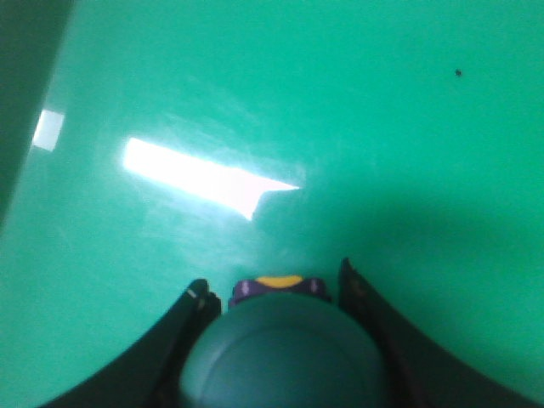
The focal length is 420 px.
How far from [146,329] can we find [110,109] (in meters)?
0.09

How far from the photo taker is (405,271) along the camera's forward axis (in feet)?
0.50

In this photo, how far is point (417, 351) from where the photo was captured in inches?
3.00

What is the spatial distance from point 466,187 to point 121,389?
0.428 feet

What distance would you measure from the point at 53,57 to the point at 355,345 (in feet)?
0.50

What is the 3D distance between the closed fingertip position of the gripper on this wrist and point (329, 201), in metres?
0.05

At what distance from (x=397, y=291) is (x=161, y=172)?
0.322 ft

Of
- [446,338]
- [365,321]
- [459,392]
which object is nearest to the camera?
[459,392]

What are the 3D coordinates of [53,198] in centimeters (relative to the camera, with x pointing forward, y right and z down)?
(16.3, -8.3, 0.2)

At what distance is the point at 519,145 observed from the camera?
0.15 m

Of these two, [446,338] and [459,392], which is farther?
[446,338]

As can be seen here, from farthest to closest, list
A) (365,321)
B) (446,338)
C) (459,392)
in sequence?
1. (446,338)
2. (365,321)
3. (459,392)

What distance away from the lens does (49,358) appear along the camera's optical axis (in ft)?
0.52

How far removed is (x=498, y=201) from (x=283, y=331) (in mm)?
109

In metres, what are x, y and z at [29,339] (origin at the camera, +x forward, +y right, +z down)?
(0.160, -0.091, 0.055)

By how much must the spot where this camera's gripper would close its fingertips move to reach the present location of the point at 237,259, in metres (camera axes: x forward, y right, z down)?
(0.040, -0.015, -0.007)

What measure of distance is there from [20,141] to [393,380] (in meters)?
0.15

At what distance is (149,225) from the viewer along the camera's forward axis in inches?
6.31

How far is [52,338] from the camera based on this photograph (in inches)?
6.31

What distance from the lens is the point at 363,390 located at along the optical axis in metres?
0.07

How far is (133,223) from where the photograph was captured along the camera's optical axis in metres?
0.16

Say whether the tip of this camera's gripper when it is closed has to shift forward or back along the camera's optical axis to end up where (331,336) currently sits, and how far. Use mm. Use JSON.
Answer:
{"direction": "back", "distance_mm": 38}

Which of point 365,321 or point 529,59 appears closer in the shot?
point 365,321

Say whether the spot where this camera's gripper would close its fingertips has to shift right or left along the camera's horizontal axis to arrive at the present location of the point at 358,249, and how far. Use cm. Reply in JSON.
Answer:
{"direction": "right", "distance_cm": 3.0}

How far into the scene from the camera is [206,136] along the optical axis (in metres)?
0.16

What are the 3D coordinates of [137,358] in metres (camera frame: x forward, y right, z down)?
(0.076, -0.024, 0.030)

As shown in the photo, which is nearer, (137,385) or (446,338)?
(137,385)
